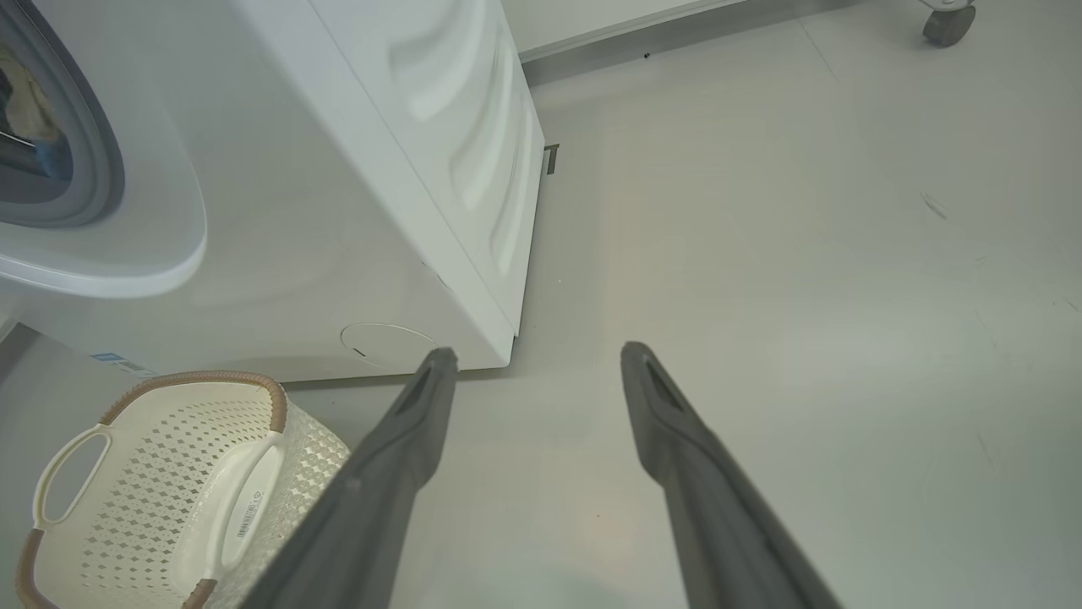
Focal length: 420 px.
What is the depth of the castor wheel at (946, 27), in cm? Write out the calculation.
Actual size ~ 6.7 cm
Edge pixels: (923, 31), (970, 24)
Size in the image = sqrt((970 - 923)**2 + (31 - 24)**2) = 48 px
Distance = focal length * actual size / size in the image = 420 * 6.7 / 48 = 58.6 cm
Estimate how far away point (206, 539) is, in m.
0.478
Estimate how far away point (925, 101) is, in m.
0.535
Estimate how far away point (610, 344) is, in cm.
45.8
